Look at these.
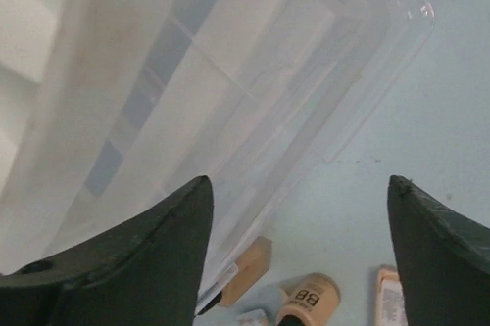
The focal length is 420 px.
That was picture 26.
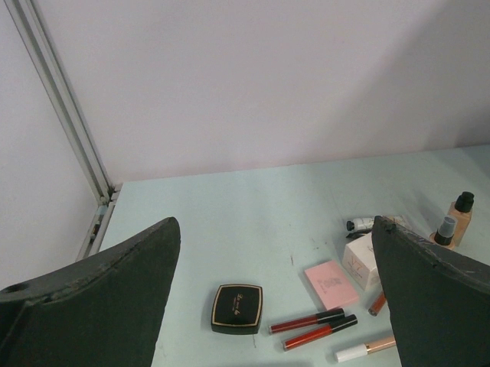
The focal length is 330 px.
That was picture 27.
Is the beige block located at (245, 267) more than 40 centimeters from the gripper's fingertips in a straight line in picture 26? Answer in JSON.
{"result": false}
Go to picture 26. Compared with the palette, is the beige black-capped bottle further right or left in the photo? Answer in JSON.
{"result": "left"}
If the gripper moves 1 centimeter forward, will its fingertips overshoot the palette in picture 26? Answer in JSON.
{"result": false}
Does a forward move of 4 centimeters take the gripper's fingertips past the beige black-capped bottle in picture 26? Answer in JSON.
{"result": true}
